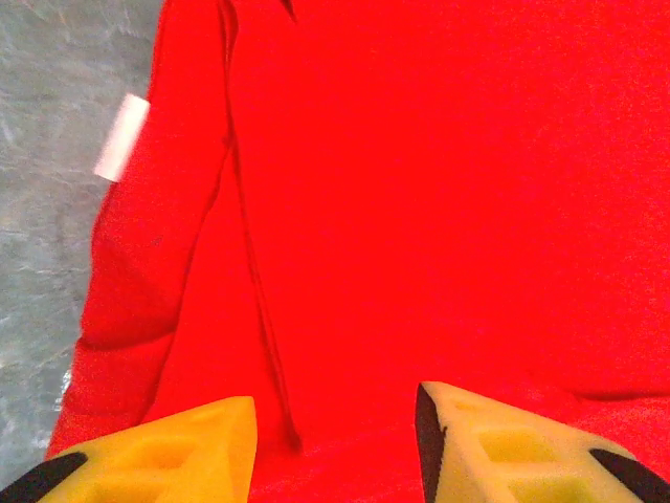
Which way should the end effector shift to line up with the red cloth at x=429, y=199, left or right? right
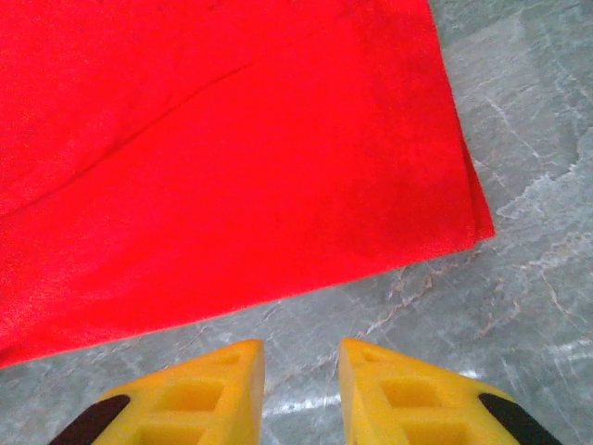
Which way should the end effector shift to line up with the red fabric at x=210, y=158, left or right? left
